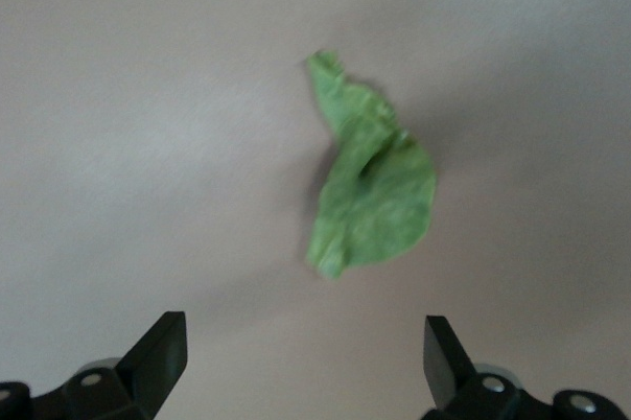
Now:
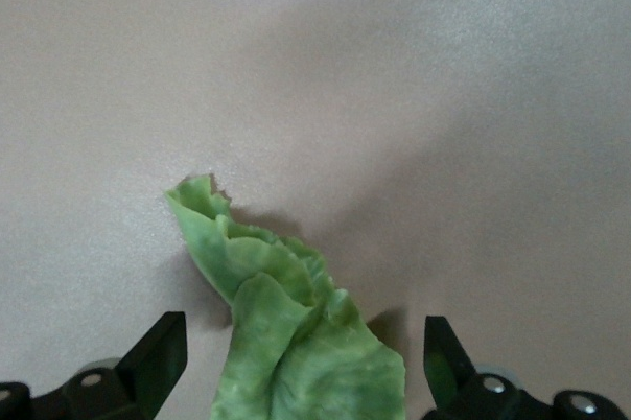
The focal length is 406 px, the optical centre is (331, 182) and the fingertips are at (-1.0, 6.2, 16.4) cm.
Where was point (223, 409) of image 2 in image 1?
[330, 188]
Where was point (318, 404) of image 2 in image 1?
[380, 200]
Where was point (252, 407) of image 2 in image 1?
[346, 191]
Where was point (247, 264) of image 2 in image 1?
[353, 105]
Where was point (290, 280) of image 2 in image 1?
[378, 118]
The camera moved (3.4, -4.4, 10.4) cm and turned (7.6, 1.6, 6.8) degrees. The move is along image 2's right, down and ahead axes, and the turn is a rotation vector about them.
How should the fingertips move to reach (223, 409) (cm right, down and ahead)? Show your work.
Same point in image 1: (330, 188)
Lens distortion: small
Without the rotation = (330, 188) rotated by (-7.6, -1.6, -6.8) degrees = (323, 243)
Disparity in y = 243 - 409 = -166 px
Pixels from centre = 243 - 182 = 61 px
Depth = (focal length × move down - pixels from centre × move ahead) / disparity = (406 × (-4.4) - 61 × 10.4) / (-166) = (-1786.4 - 634.4) / (-166) = -2420.8 / (-166) = 14.6 cm
Right of the camera = (x - centre x) × depth / focal length = (223 - 331) × 14.6 / 406 = -3.9 cm
Down from the camera = (y - centre y) × depth / focal length = (409 - 182) × 14.6 / 406 = 8.2 cm
Offset = (right, down, depth) - fingertips = (-3.9, 8.2, 14.6) - (-1.0, 6.2, 16.4) = (-2.9, 2.0, -1.8) cm
If I closed now, would that point be between the fingertips? maybe
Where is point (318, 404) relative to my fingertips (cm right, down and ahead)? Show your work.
Same point in image 1: (380, 200)
Lens distortion: small
Without the rotation = (380, 200) rotated by (-7.6, -1.6, -6.8) degrees = (374, 249)
Disparity in y = 249 - 404 = -155 px
Pixels from centre = 249 - 182 = 67 px
Depth = (focal length × move down - pixels from centre × move ahead) / disparity = (406 × (-4.4) - 67 × 10.4) / (-155) = (-1786.4 - 696.8) / (-155) = -2483.2 / (-155) = 16.0 cm
Right of the camera = (x - centre x) × depth / focal length = (318 - 331) × 16.0 / 406 = -0.5 cm
Down from the camera = (y - centre y) × depth / focal length = (404 - 182) × 16.0 / 406 = 8.7 cm
Offset = (right, down, depth) - fingertips = (-0.5, 8.7, 16.0) - (-1.0, 6.2, 16.4) = (0.5, 2.5, -0.4) cm
If I closed now, would that point be between the fingertips? no
